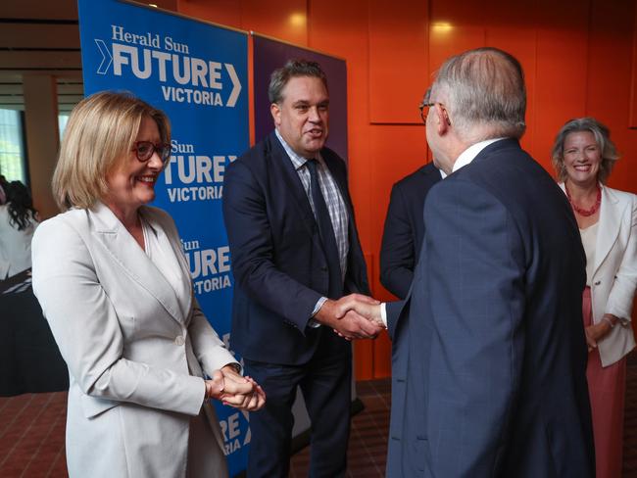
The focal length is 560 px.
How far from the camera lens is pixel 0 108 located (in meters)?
17.5

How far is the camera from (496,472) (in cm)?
121

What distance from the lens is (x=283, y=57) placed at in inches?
126

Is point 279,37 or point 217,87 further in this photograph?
point 279,37

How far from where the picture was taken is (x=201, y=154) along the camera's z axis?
2.74 meters

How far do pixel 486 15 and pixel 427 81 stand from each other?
2.41 ft

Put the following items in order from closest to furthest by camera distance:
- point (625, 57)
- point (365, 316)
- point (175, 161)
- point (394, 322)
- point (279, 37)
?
1. point (394, 322)
2. point (365, 316)
3. point (175, 161)
4. point (279, 37)
5. point (625, 57)

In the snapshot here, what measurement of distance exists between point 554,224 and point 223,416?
2138 millimetres

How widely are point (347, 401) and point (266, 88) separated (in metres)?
1.73

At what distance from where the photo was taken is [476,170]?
1252 mm

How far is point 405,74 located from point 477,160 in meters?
3.14

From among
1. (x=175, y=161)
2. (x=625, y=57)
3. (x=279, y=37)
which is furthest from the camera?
(x=625, y=57)

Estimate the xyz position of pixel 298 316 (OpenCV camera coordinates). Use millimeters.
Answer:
(-76, 294, 2104)

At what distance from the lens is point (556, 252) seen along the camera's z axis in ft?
4.17

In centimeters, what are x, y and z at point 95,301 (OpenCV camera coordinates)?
(-54, 15, 134)

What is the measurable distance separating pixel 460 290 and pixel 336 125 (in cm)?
274

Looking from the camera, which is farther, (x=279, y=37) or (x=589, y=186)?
(x=279, y=37)

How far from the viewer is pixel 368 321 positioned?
207 cm

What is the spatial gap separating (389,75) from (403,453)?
332cm

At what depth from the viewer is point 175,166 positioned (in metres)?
2.62

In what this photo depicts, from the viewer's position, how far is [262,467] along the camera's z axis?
227cm

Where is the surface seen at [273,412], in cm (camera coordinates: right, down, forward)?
(-18, 70, 223)

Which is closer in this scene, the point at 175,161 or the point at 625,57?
the point at 175,161
